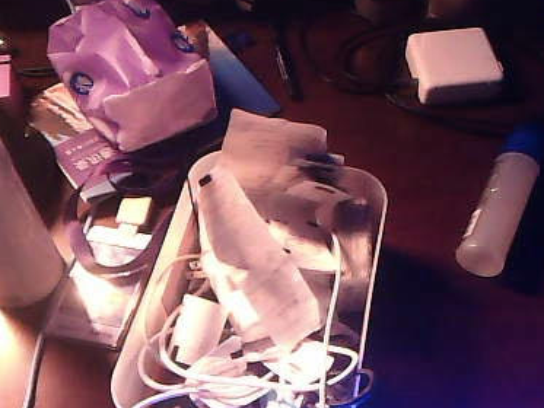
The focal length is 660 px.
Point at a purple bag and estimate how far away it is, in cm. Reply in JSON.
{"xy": [129, 64], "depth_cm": 55.3}
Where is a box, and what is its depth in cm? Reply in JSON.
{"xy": [377, 210], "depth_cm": 48.8}
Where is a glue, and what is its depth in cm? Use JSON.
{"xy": [496, 210], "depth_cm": 54.1}
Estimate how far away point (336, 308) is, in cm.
46.0
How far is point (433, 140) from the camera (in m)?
0.627
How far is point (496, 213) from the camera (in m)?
0.539
